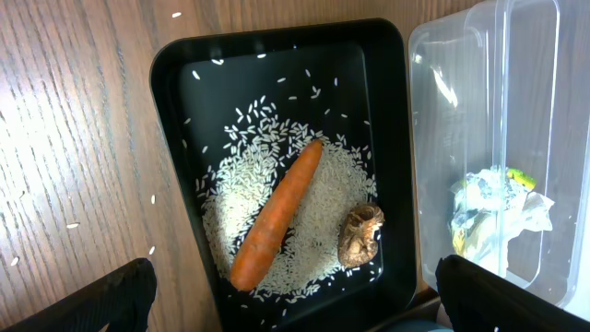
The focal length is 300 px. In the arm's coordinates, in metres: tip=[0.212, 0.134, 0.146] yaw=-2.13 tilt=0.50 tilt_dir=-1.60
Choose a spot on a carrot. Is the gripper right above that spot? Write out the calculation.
Carrot: at (261, 245)
Going straight down, the gripper lands at: (211, 171)
Offset right in the picture ≈ 0.031 m
Offset up in the picture ≈ -0.057 m
Picture right, in the arm's axes = (cos(yaw), sin(yaw)) = (cos(-2.13), sin(-2.13)) = (-0.531, -0.848)
Picture up, in the arm's axes = (-sin(yaw), cos(yaw)) = (0.848, -0.531)
Move = offset right · picture right + offset up · picture up = 0.031 · (-0.531, -0.848) + (-0.057) · (0.848, -0.531) = (-0.065, 0.004) m
New position = tip + move = (0.212, 0.134) + (-0.065, 0.004) = (0.147, 0.138) m
Distance to move = √((-0.065)² + 0.004²) = 0.065 m
Lined up (within 0.02 m)? 0.065 ≥ 0.02, so no
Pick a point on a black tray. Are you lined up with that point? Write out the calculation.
Black tray: at (351, 51)
Going straight down, the gripper lands at: (211, 171)
Offset right in the picture ≈ 0.121 m
Offset up in the picture ≈ 0.097 m
Picture right, in the arm's axes = (cos(yaw), sin(yaw)) = (cos(-2.13), sin(-2.13)) = (-0.531, -0.848)
Picture up, in the arm's axes = (-sin(yaw), cos(yaw)) = (0.848, -0.531)
Move = offset right · picture right + offset up · picture up = 0.121 · (-0.531, -0.848) + 0.097 · (0.848, -0.531) = (0.018, -0.154) m
New position = tip + move = (0.212, 0.134) + (0.018, -0.154) = (0.230, -0.020) m
Distance to move = √(0.018² + (-0.154)²) = 0.155 m
Lined up (within 0.02 m)? 0.155 ≥ 0.02, so no
